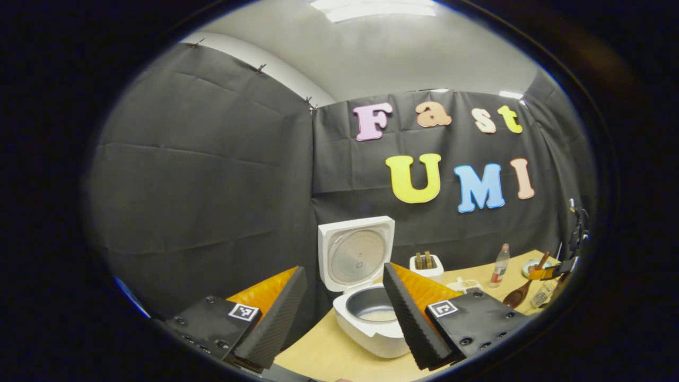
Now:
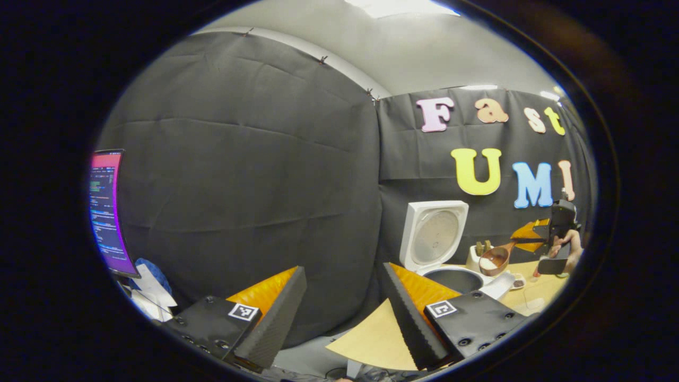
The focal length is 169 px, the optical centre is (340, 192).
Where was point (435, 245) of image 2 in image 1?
[359, 265]
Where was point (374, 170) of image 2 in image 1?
[306, 184]
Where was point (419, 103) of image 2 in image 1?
[356, 110]
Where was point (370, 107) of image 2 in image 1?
[305, 117]
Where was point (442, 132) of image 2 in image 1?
[377, 140]
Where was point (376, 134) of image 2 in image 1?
[310, 145]
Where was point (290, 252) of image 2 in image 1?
[223, 274]
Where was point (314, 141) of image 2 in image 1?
[237, 158]
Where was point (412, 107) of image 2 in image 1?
[349, 116]
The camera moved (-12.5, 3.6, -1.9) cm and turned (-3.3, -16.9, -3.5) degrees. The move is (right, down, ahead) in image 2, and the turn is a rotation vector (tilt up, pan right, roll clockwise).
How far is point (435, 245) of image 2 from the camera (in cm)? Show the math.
Match in image 1: (359, 265)
Lens distortion: too large to triangulate
Depth: about 45.0 cm
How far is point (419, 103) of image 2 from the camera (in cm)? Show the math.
Match in image 1: (356, 110)
Lens distortion: too large to triangulate
Depth: about 104.3 cm
